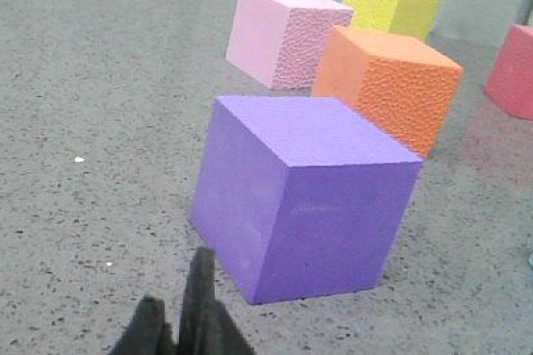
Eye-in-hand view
Hey, how wide's the purple block near 305,186?
Options: 62.2 centimeters | 31.7 centimeters | 8.2 centimeters | 16.1 centimeters
Answer: 8.2 centimeters
